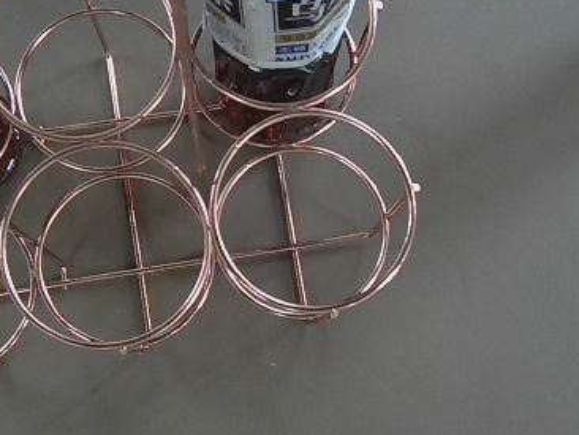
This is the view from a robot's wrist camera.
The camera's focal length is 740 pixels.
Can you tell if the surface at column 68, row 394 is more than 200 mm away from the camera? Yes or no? Yes
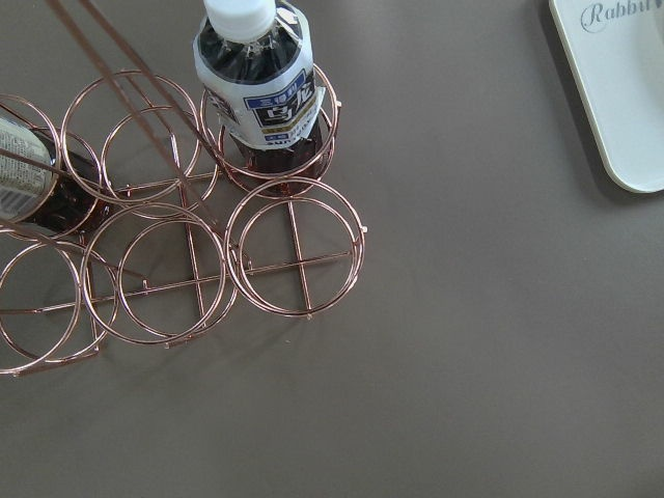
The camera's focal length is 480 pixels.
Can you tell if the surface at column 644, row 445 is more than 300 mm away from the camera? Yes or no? Yes
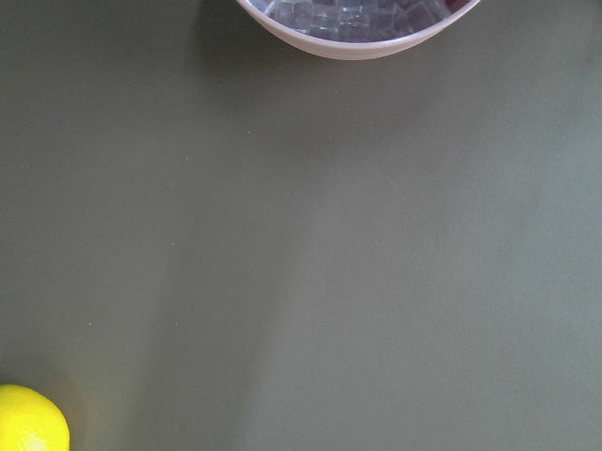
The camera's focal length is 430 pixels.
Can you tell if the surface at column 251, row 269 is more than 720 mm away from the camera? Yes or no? No
